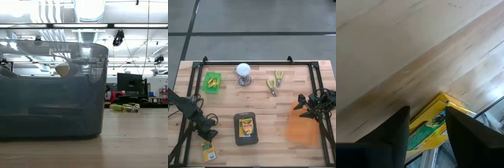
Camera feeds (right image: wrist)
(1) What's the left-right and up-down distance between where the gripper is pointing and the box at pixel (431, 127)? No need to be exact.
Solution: 1 cm to the right / 3 cm down
